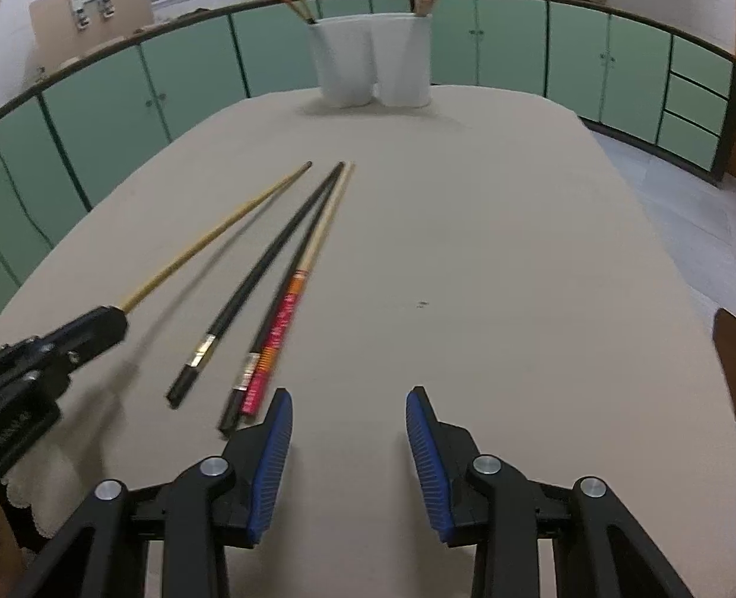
Where in the image do you see the red patterned chopstick, and how far from the camera (in inches)? Answer: (278,339), 6.7 in
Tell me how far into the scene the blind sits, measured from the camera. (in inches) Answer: blind not visible
